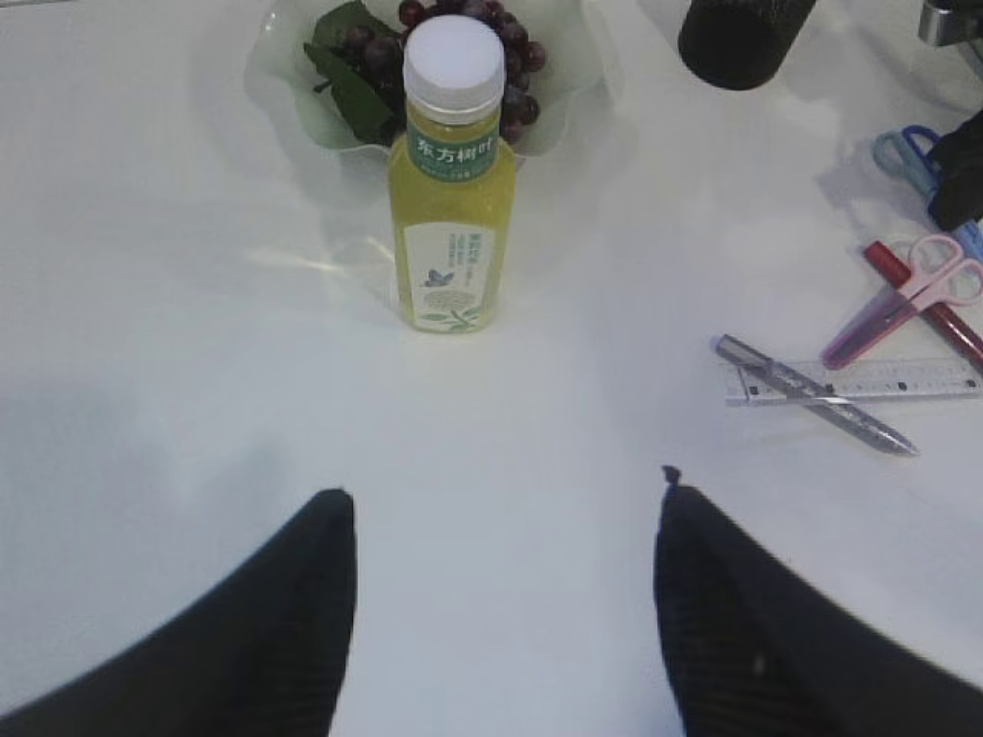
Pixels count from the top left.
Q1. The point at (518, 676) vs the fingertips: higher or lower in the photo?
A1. lower

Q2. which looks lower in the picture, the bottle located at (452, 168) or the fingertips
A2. the fingertips

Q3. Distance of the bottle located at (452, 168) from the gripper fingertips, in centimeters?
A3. approx 23.6 cm

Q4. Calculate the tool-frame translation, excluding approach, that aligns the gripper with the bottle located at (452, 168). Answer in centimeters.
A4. left by 2.1 cm / up by 2.6 cm

